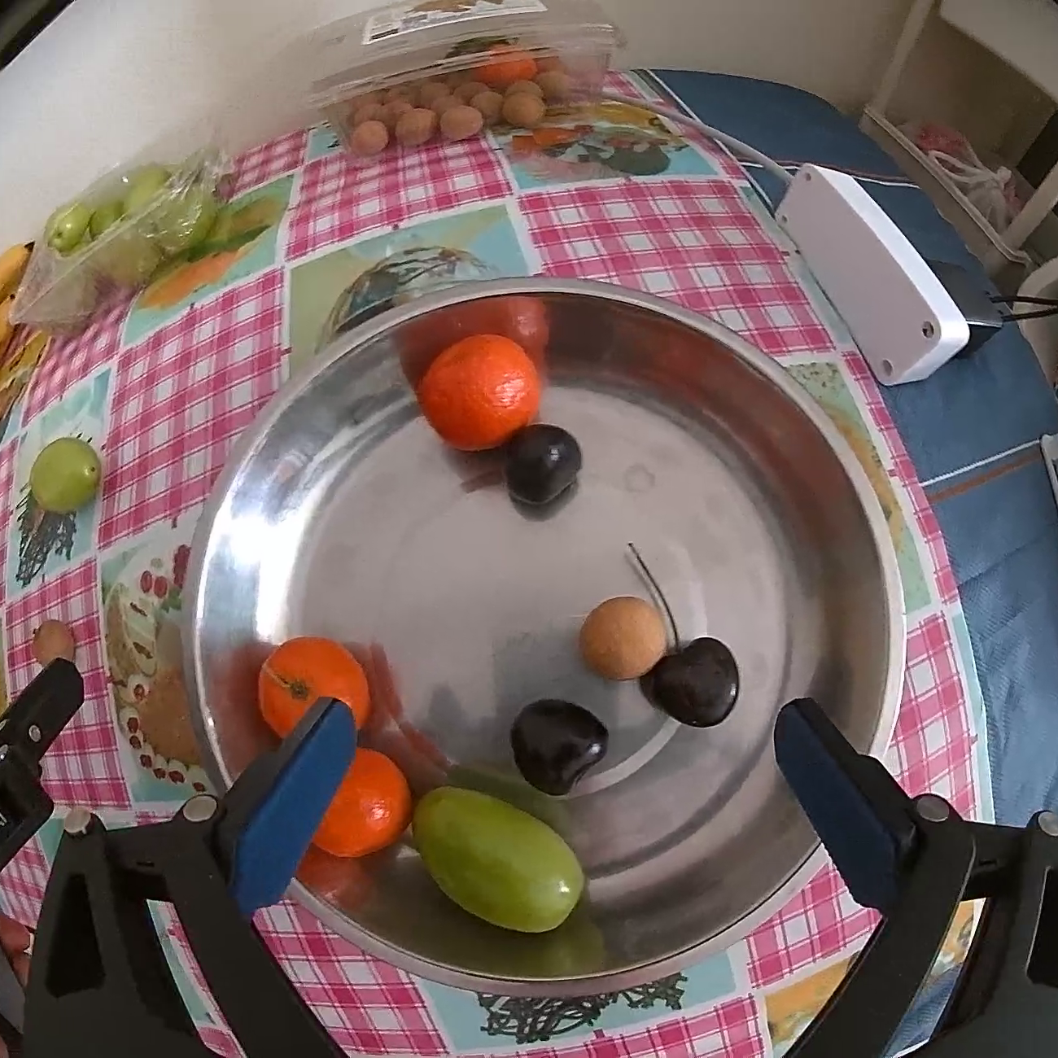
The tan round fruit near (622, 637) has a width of 3 centimeters.
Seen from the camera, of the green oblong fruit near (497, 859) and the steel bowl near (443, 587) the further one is the steel bowl.
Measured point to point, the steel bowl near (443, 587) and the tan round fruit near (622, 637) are 6 centimeters apart.
